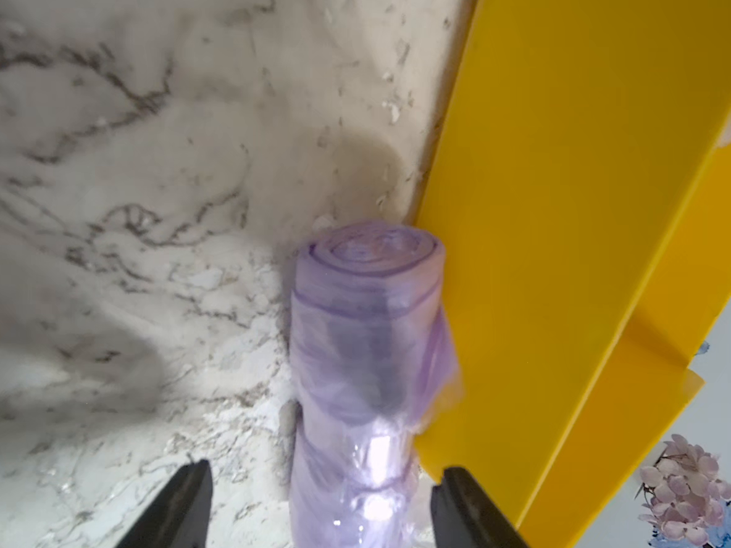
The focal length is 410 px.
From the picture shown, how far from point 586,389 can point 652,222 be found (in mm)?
35

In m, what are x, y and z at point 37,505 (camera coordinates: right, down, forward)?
(-0.072, 0.047, 0.086)

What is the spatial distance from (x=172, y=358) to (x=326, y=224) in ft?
0.159

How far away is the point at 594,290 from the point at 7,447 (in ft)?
0.403

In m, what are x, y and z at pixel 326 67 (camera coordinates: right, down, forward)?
(-0.009, -0.043, 0.089)

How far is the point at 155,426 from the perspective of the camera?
0.321ft

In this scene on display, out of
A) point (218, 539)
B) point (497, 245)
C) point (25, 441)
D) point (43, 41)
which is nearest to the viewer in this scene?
point (43, 41)

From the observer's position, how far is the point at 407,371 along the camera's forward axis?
0.322 feet

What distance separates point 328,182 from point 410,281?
3.2 centimetres

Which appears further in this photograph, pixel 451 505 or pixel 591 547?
pixel 591 547

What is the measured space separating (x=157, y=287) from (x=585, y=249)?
0.299ft

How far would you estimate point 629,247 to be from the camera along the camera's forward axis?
0.289ft

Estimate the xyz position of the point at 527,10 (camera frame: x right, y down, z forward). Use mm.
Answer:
(36, -56, 95)

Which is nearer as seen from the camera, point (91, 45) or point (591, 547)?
point (91, 45)

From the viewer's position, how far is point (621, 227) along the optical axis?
3.51 inches

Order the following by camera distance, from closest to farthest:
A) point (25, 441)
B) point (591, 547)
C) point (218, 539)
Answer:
point (25, 441), point (218, 539), point (591, 547)

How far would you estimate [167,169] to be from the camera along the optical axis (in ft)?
0.247

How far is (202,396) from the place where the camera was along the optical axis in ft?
0.341

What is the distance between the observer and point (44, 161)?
6.2 cm

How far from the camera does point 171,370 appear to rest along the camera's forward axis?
0.094 m

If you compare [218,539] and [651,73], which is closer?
[651,73]

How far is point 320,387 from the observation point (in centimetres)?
9.9

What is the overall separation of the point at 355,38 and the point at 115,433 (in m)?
0.101
